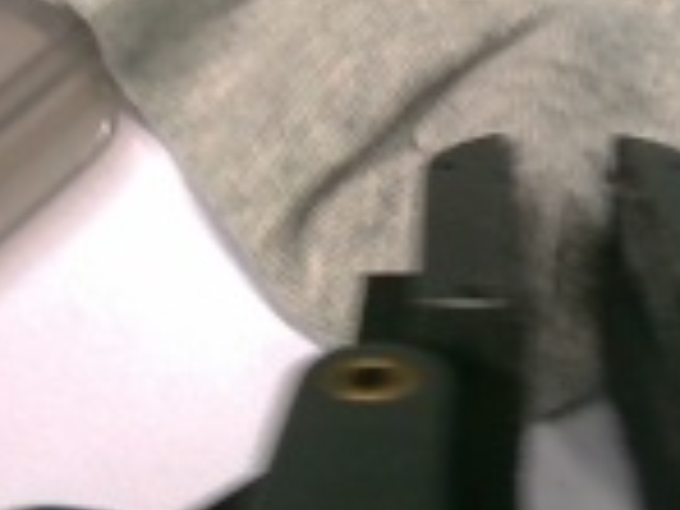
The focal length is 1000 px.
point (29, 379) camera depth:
0.129 metres
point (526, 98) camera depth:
0.104 metres
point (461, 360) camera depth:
0.074 metres
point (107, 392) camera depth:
0.125 metres
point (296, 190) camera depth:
0.109 metres
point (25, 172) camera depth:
0.143 metres
